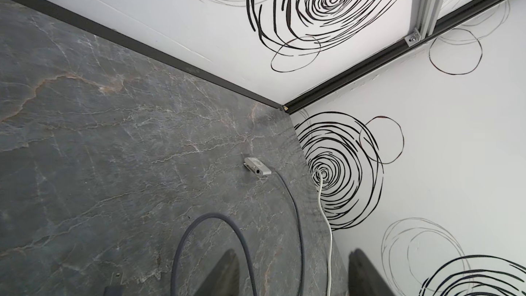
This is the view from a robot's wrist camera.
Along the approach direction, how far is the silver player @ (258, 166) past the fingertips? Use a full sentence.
To be level with the silver player @ (258, 166), the gripper must still advance 25.4 cm.
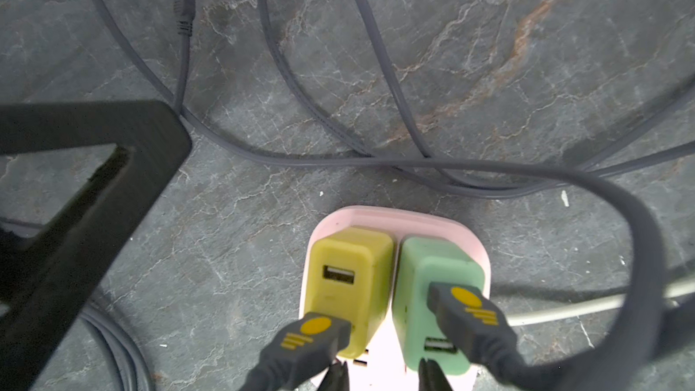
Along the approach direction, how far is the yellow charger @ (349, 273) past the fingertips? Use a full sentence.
To be level with the yellow charger @ (349, 273), the gripper must still advance 2.6 cm.
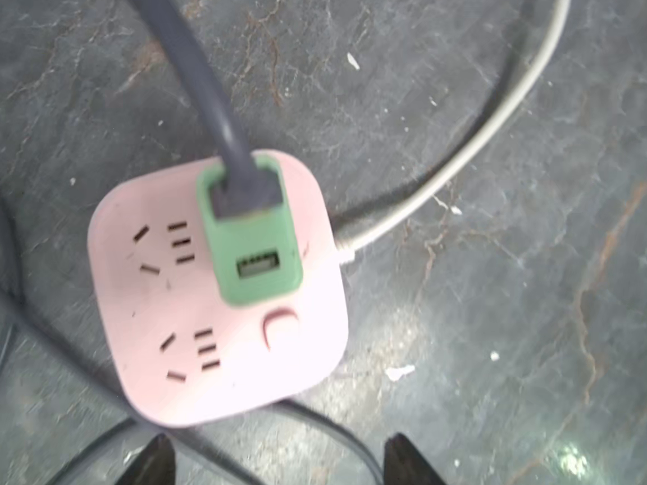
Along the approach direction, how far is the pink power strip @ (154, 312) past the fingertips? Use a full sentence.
To be level with the pink power strip @ (154, 312), the gripper must still advance 5.9 cm.
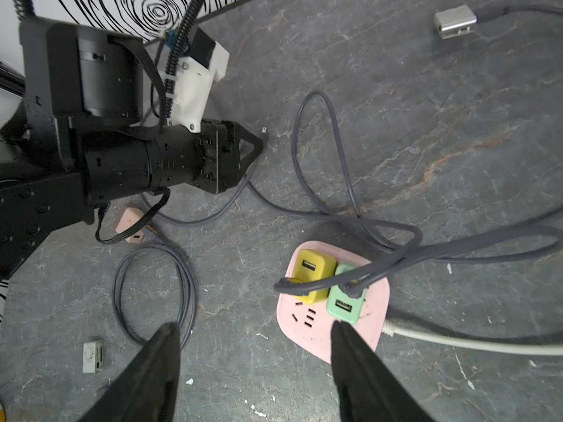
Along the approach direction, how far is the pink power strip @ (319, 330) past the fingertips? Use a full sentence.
To be level with the pink power strip @ (319, 330), the gripper must still advance 11.0 cm.
